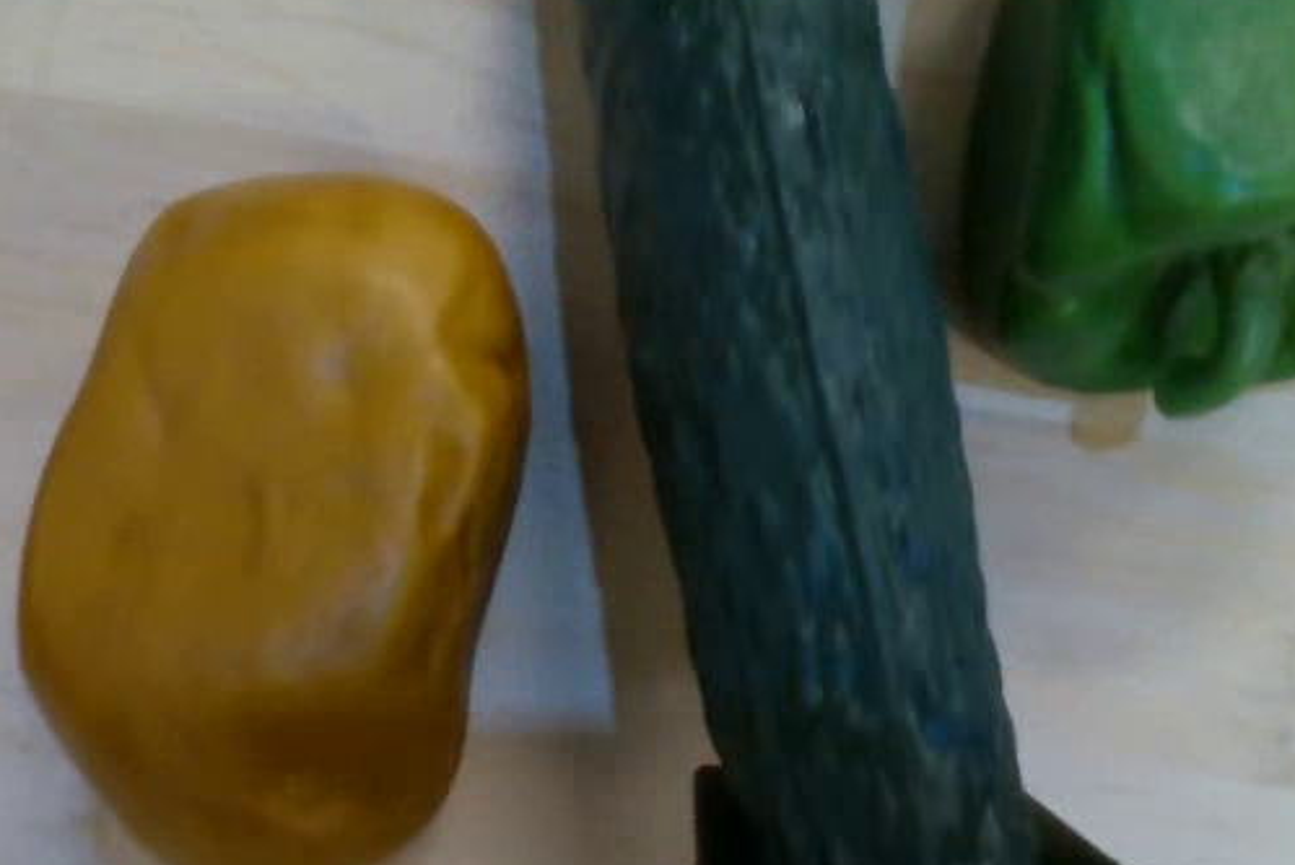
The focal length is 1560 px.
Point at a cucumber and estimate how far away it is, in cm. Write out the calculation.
Pixel: (777, 294)
Endpoints: (672, 553), (971, 500)
Apparent span = √((971 − 672)² + (553 − 500)²) = 304 px
Physical span ≈ 2.9 cm
Distance from the camera = focal length × physical span / apparent span = 1560 × 2.9 / 304 = 14.9 cm
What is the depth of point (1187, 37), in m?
0.174
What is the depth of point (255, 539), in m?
0.183
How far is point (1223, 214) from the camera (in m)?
0.175
